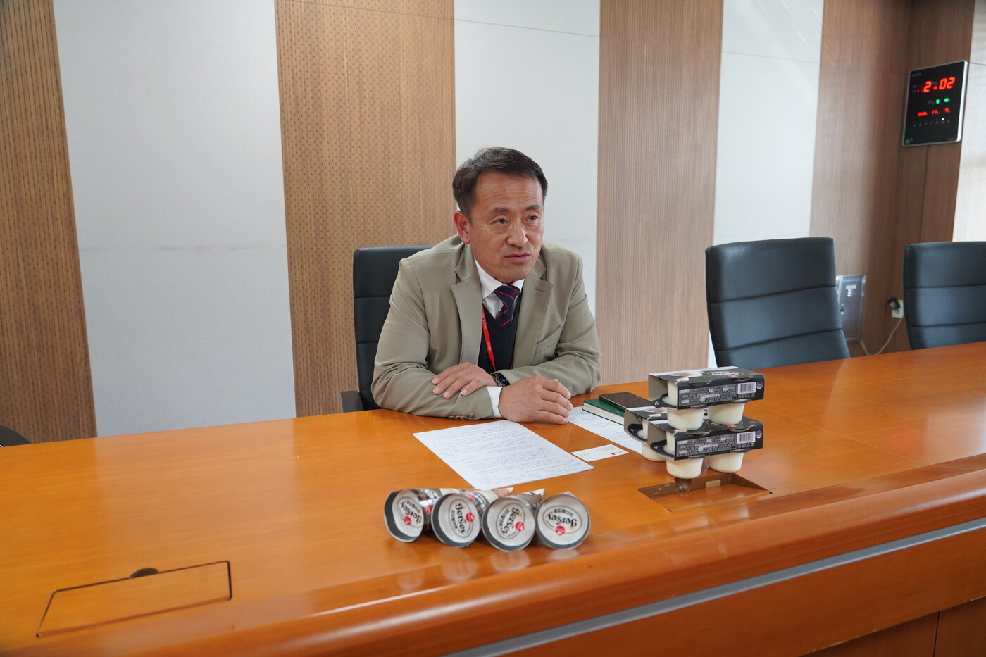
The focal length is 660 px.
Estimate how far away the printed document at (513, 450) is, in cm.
116.3
